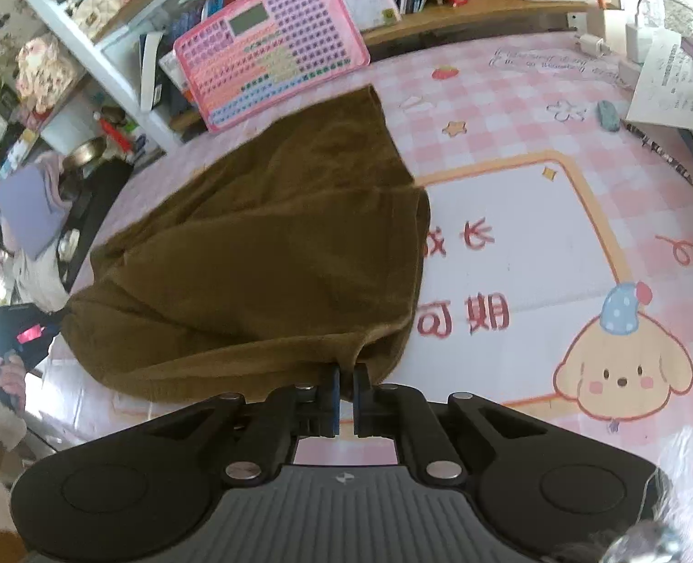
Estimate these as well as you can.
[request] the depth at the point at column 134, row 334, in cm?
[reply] Approximately 30.9 cm.
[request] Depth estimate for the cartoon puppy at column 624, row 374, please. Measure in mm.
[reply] I'd say 146 mm.
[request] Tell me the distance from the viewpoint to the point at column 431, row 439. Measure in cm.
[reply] The camera is 6.5 cm from the point at column 431, row 439.
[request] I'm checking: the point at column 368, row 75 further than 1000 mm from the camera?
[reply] no
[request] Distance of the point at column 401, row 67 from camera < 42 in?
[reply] yes
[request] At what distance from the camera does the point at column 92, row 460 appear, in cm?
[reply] It's roughly 4.7 cm from the lens.
